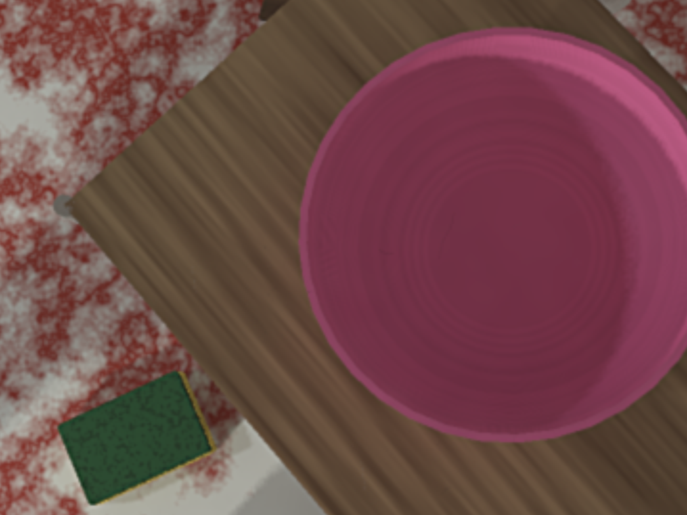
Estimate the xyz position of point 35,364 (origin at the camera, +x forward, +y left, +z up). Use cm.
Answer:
(130.3, 25.7, -8.9)

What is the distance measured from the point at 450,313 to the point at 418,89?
91 mm

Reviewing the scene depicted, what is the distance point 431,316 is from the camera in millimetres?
637

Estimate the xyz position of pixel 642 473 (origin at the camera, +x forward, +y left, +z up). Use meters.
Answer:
(0.624, -0.118, -0.085)

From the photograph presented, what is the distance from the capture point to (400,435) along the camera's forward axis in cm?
63.8

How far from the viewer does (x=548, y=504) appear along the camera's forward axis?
62.8 centimetres

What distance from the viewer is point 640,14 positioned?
127.3 cm

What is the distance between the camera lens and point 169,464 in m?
1.251

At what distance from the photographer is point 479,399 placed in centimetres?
61.1

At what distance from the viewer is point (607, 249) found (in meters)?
0.631

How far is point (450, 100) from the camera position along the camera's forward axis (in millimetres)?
628

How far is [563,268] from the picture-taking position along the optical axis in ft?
2.080

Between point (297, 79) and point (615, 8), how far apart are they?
1.625 feet

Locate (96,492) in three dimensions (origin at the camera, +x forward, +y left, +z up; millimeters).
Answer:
(1255, 198, -189)

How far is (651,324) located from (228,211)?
18.0 centimetres
